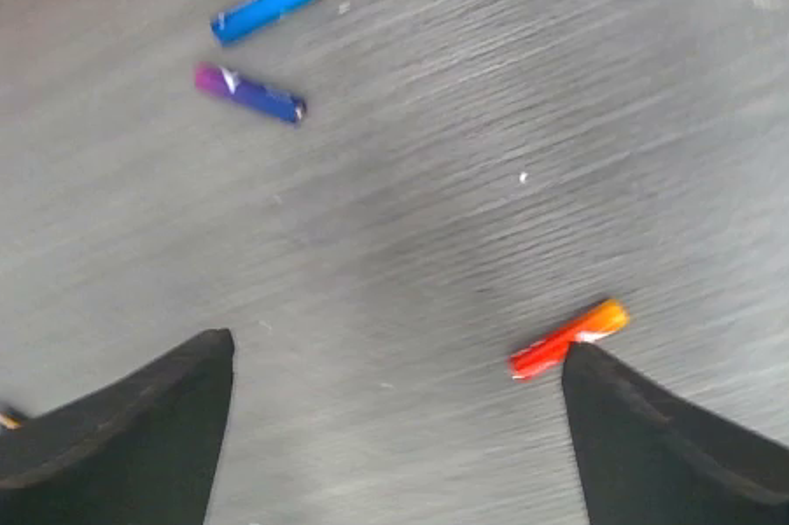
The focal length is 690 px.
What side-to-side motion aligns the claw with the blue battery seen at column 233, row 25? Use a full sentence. The off-center distance of the blue battery seen at column 233, row 25 from the gripper centerline is 6.2 centimeters left.
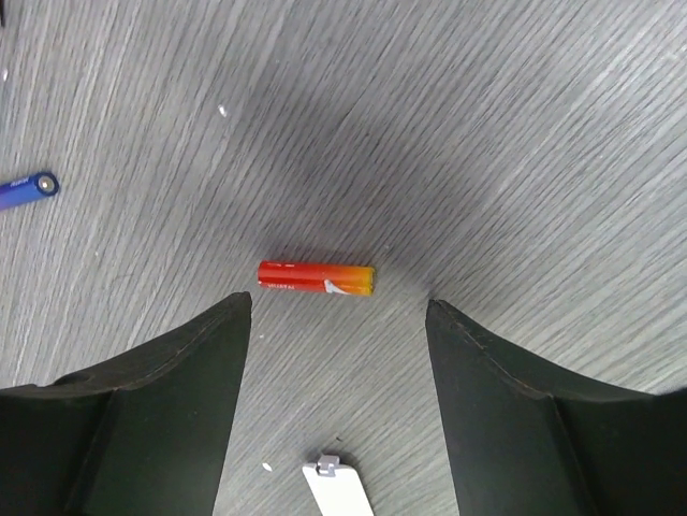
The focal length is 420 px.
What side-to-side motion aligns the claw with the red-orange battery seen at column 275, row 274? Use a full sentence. The off-center distance of the red-orange battery seen at column 275, row 274 from the gripper centerline is 2.3 centimeters left.
